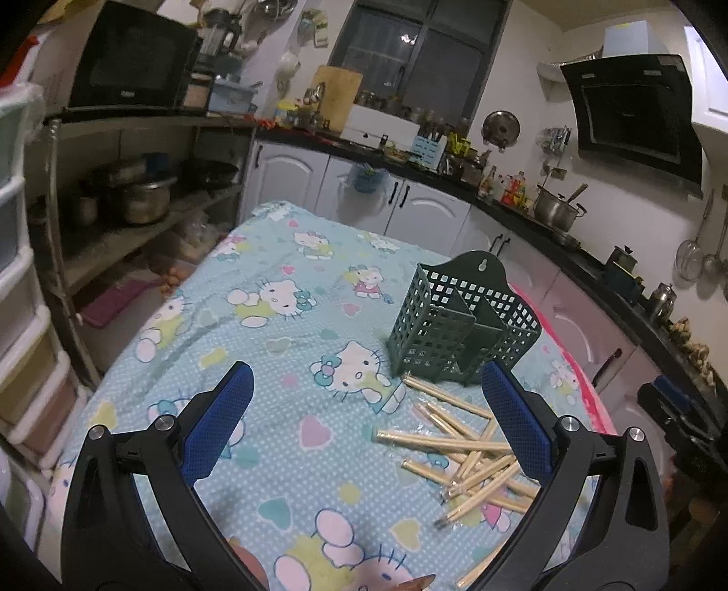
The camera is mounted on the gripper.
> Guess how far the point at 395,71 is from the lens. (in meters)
Around 1.608 m.
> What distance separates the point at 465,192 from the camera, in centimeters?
Around 142.6 cm.
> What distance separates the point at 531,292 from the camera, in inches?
Around 33.9 in.
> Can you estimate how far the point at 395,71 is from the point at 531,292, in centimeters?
Around 183.0 cm.
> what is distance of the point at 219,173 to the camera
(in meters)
Around 1.127 m.
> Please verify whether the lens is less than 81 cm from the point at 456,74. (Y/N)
N.
